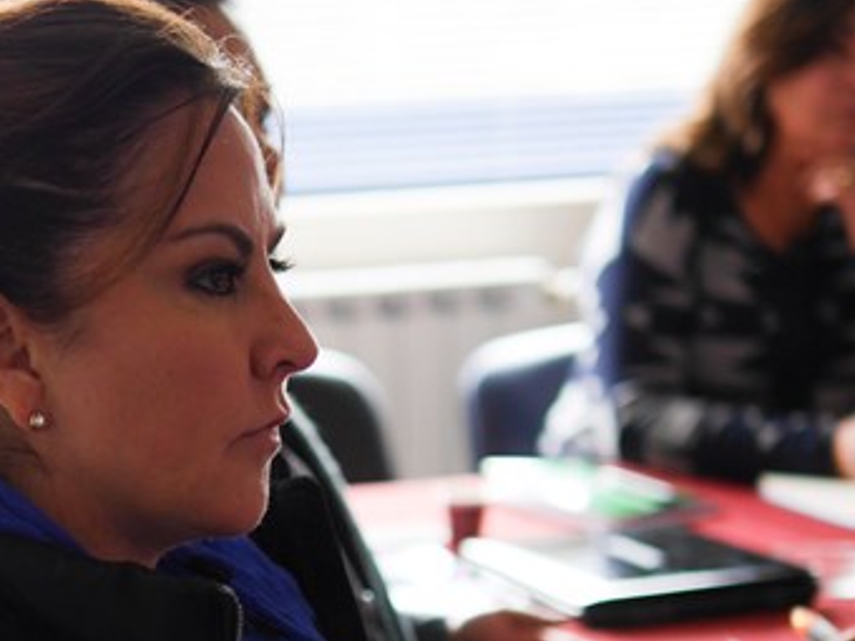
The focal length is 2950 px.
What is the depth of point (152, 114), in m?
1.777
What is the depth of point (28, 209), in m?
1.752
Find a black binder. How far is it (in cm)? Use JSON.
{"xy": [642, 574], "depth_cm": 270.4}
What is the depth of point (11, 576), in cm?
171.7
